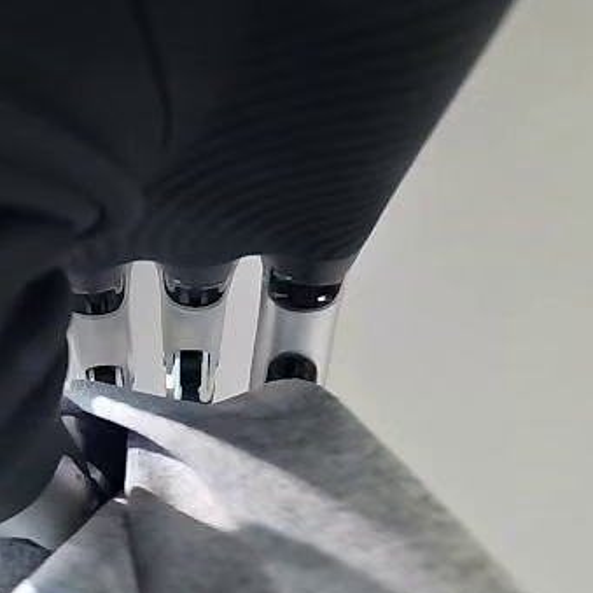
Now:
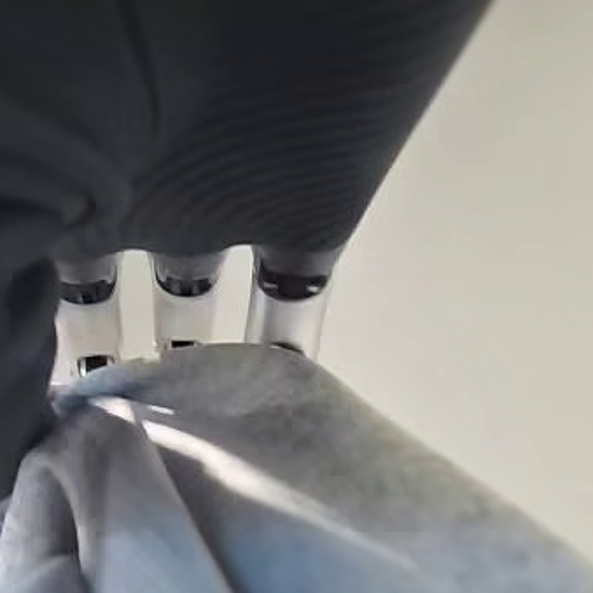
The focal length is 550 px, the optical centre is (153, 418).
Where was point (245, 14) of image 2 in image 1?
on the gripper
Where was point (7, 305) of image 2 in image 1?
on the gripper
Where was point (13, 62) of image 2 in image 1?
on the gripper
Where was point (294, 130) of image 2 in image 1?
on the gripper
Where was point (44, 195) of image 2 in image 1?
on the gripper
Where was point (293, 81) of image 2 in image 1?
on the gripper
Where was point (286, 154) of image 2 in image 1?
on the gripper
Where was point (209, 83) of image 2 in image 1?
on the gripper
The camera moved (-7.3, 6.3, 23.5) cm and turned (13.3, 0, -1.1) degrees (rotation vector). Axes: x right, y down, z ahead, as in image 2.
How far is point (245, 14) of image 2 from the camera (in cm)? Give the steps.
In image 1: it moves with the camera, so can't triangulate
Depth ~ 5.2 cm
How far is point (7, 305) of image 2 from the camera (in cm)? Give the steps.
In image 1: it moves with the camera, so can't triangulate
Depth ~ 7.8 cm
